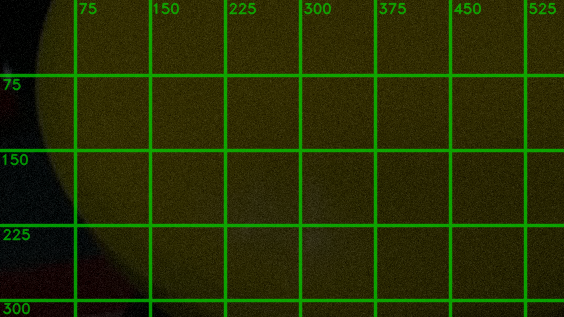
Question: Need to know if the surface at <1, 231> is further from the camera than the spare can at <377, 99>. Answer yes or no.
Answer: yes

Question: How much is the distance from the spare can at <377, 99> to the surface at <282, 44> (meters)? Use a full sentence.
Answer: Measured point to point, the spare can at <377, 99> and the surface at <282, 44> are 0.011m apart.

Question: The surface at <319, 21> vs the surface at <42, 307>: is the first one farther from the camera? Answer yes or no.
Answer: no

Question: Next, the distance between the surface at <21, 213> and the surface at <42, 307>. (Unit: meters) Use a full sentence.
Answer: The 3D distance between the surface at <21, 213> and the surface at <42, 307> comes to 0.072m.

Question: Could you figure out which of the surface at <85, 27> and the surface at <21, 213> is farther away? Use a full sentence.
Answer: Of the surface at <85, 27> and the surface at <21, 213>, the more remote from the camera is the surface at <21, 213>.

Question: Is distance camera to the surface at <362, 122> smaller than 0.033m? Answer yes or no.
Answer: no

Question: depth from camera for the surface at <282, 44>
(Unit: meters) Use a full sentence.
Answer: From the lens, the surface at <282, 44> is about 0.065m away.

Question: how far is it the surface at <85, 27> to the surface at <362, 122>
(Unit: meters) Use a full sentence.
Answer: The Euclidean distance from the surface at <85, 27> to the surface at <362, 122> measures 0.029m.

